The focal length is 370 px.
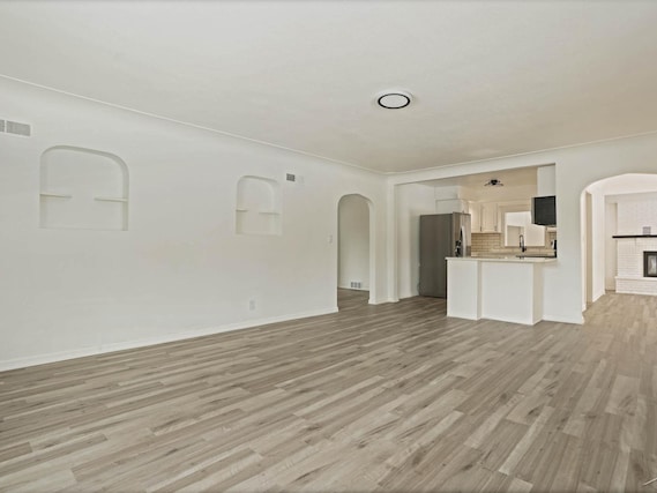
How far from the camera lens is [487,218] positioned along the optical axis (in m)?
9.57

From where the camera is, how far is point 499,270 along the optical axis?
5.75 metres

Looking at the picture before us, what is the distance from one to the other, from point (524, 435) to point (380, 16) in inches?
108

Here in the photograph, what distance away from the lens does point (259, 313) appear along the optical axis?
5.42m

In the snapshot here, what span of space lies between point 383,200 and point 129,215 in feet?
15.8

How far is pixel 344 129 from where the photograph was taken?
15.3 ft

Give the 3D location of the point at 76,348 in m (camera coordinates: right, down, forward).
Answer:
(-2.55, 1.03, 3.87)

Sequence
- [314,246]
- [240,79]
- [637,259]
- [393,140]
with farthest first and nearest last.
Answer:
[637,259] > [314,246] > [393,140] > [240,79]

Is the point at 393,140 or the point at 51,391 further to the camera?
the point at 393,140

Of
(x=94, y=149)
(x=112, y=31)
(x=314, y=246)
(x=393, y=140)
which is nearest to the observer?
(x=112, y=31)

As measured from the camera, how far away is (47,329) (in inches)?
146

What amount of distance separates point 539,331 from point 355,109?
12.4 feet

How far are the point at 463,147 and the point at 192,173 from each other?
3793 millimetres

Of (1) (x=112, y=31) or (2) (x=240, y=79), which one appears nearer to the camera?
(1) (x=112, y=31)

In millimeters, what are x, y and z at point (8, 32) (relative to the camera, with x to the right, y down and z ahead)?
(-2217, -1484, 2667)

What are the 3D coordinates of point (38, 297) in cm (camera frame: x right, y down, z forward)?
(-276, 48, 366)

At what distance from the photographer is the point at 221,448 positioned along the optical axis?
212 cm

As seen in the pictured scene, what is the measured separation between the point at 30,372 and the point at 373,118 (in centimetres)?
418

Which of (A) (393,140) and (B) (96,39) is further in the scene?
(A) (393,140)

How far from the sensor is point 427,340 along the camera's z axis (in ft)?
14.7

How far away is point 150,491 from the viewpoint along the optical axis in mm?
1750

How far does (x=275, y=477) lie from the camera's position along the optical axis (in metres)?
1.84

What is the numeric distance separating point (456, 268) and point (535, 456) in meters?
4.30
